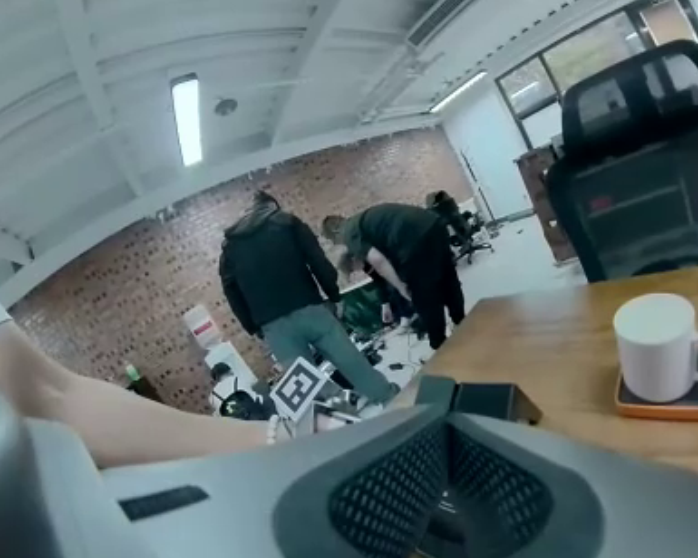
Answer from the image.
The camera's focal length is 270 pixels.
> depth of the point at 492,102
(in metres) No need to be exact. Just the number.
3.27
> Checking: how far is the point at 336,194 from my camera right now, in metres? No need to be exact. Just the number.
3.49
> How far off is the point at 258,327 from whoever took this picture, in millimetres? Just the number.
1509
